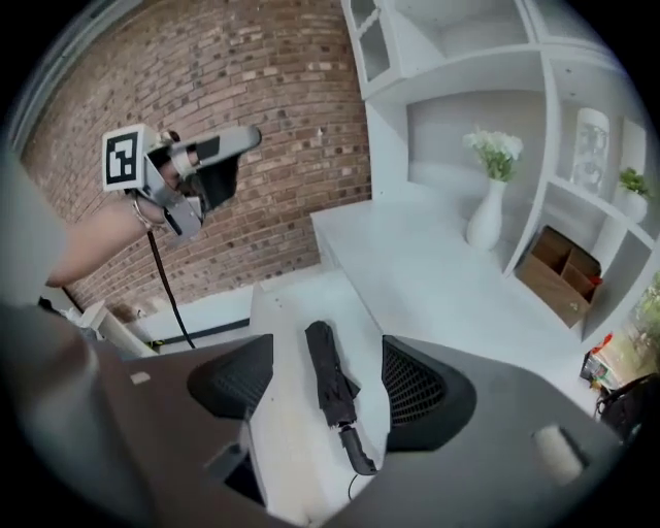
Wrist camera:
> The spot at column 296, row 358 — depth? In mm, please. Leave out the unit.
354
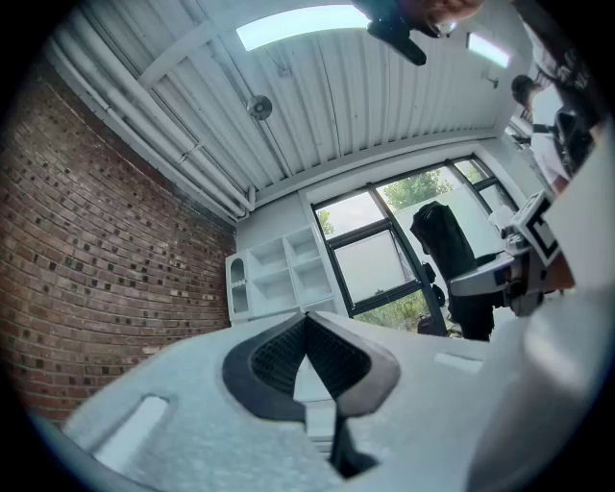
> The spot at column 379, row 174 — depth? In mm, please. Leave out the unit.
1900
